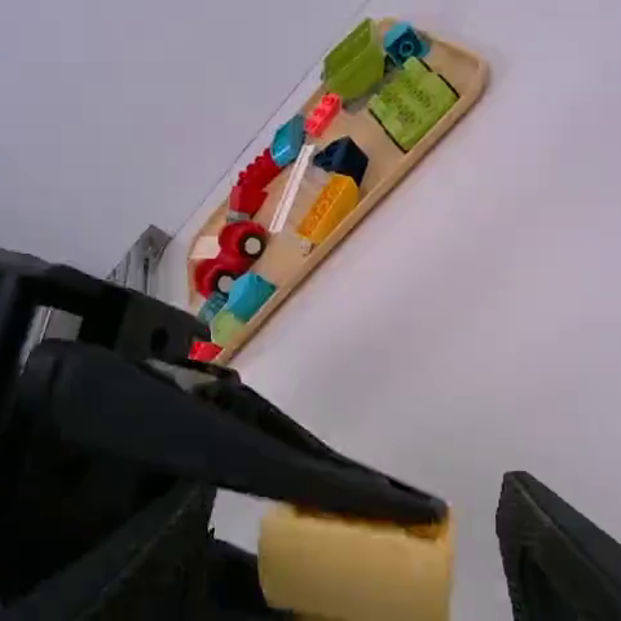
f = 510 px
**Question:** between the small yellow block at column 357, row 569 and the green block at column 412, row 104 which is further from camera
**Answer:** My answer is the green block.

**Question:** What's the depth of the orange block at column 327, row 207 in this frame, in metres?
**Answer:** About 0.426 metres from the camera.

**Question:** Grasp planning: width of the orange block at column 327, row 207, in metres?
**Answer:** About 0.027 metres across.

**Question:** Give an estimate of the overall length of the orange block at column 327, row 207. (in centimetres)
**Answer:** Looks like 6.2 centimetres.

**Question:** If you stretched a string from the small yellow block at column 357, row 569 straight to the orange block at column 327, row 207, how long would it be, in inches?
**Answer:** roughly 14.5 inches

